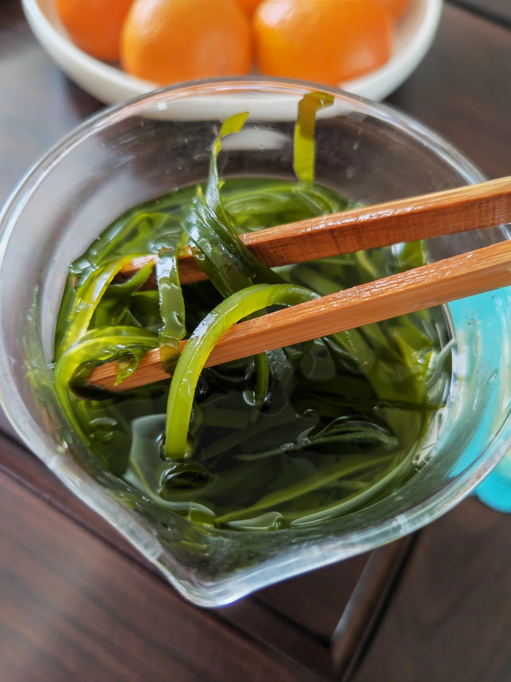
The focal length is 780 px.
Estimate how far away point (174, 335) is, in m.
0.188
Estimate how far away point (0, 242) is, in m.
0.200
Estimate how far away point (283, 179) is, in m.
0.251
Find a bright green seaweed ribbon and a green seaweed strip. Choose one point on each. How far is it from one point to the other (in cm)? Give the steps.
Bright green seaweed ribbon: at (207, 344), depth ≈ 18.1 cm
Green seaweed strip: at (169, 307), depth ≈ 19.1 cm
Difference across the image ≈ 1.3 cm
Depth difference = 19.1 − 18.1 = 1.0 cm
Straight-line distance = √(difference across the image² + depth difference²) = √(1.3² + 1.0²) = 1.6 cm
